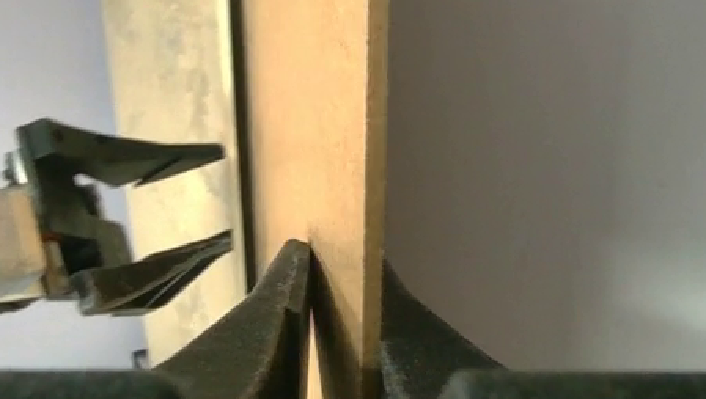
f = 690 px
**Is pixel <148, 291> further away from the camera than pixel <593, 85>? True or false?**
True.

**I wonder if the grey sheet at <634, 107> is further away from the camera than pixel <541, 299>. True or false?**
False.

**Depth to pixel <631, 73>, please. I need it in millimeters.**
~179 millimeters.

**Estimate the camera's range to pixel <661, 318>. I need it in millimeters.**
~184 millimeters.

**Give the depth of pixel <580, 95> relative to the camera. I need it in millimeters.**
~194 millimeters.

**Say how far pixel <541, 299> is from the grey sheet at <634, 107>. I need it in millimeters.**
~72 millimeters.

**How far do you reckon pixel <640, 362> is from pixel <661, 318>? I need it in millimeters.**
~16 millimeters.

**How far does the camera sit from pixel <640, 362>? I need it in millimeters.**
~193 millimeters.

